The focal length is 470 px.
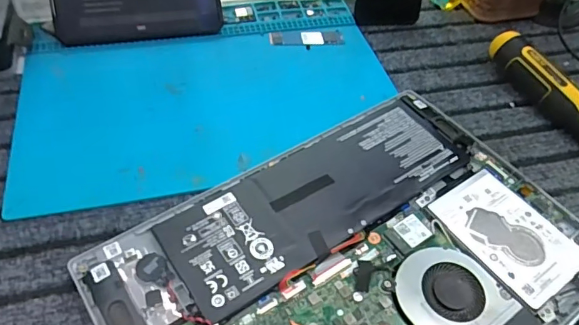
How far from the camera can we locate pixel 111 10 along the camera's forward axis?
0.47m

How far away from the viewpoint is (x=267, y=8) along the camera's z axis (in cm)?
52.9

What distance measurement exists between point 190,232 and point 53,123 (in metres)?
0.17

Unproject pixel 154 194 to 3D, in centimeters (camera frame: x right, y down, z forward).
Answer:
(-10.5, 2.5, 36.9)

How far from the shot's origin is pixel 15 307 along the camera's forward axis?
30.3 centimetres

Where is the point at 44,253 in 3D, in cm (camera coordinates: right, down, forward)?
(-17.1, 6.3, 32.9)

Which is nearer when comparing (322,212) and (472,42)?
(322,212)

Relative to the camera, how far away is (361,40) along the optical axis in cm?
51.4

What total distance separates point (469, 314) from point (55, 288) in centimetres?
27.3

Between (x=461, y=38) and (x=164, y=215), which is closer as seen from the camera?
(x=164, y=215)

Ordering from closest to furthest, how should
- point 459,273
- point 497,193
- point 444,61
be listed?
point 459,273, point 497,193, point 444,61

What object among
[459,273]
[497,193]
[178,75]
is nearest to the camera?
[459,273]

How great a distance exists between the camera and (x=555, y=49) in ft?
1.76

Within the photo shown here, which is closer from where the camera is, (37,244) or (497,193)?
(37,244)

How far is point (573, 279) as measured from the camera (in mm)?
329

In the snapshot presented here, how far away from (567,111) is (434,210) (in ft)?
0.61

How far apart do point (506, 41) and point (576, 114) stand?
10.0cm

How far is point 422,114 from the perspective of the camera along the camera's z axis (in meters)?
0.42

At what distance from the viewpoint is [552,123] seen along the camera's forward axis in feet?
1.48

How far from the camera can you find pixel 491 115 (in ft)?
1.49

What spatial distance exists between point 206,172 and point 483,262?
0.22m

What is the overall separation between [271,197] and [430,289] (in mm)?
128

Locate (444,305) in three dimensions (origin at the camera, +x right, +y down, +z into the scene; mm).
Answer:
(101, 94, 310)
